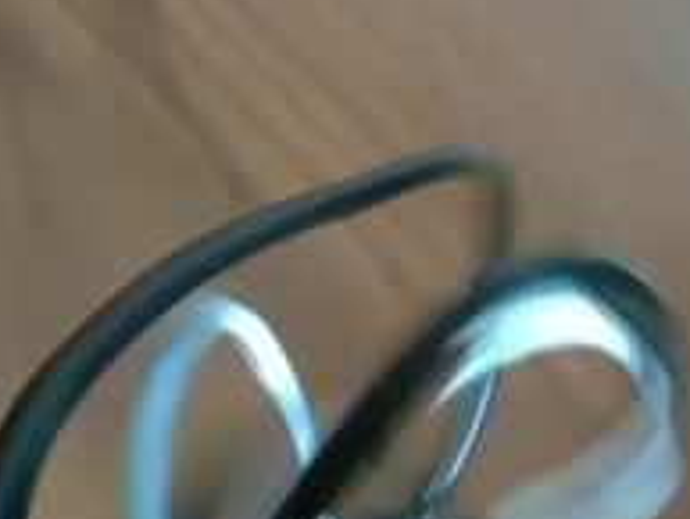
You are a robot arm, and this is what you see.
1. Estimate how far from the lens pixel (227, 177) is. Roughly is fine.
Estimated at 336mm.
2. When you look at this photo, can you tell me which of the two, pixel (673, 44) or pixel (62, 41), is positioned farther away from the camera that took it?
Farther: pixel (673, 44)
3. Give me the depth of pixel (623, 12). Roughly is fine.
508mm or so.
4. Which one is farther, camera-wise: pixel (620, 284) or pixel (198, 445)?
Pixel (620, 284) is further.
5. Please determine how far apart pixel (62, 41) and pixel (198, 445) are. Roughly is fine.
Approximately 121mm.
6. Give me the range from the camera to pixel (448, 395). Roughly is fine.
427mm, roughly.
